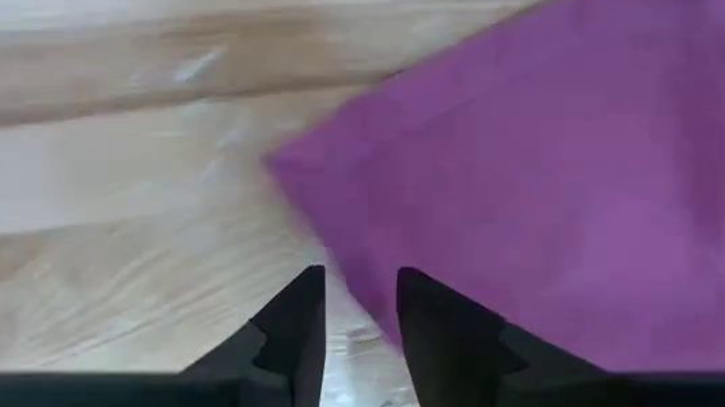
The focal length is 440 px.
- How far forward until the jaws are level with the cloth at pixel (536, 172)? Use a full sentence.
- In the gripper's forward direction, the gap from the tips to the cloth at pixel (536, 172) measures 2.0 cm.
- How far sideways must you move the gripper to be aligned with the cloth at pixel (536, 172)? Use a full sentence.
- The arm's lateral step to align the jaws with the cloth at pixel (536, 172) is 4.7 cm to the right.
